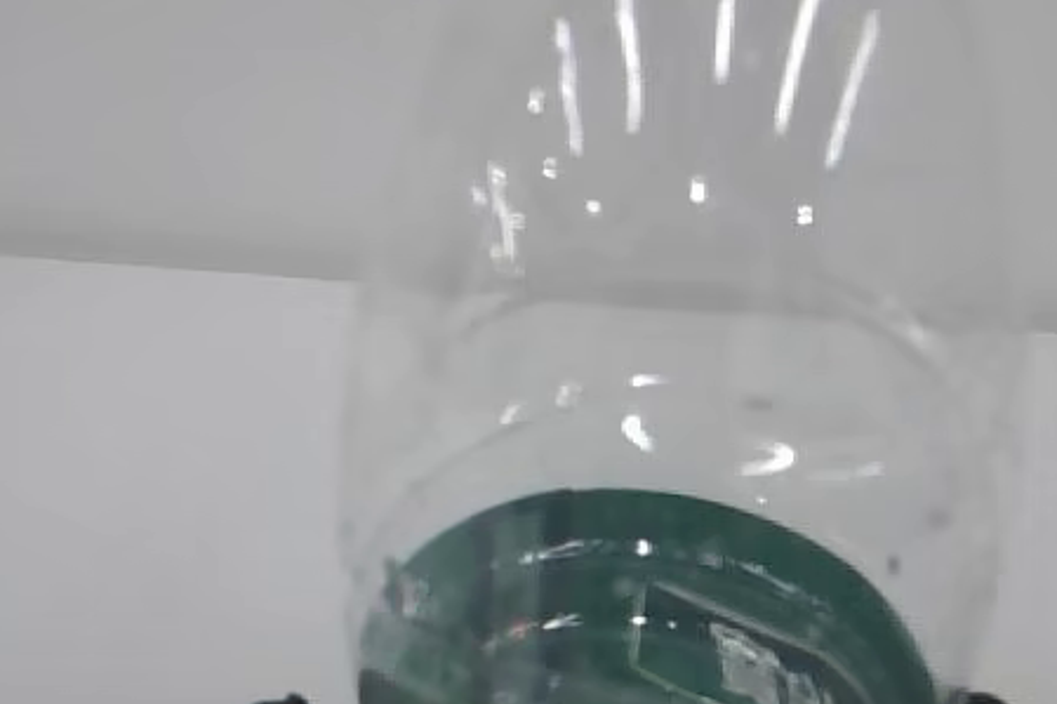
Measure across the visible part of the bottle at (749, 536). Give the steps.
Real size ≈ 15.4 cm
Edge pixels: (342, 536), (999, 536)
Size in the image = 999 - 342 = 657 px
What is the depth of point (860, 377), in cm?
33.8
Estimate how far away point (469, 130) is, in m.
0.365
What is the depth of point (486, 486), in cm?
28.1
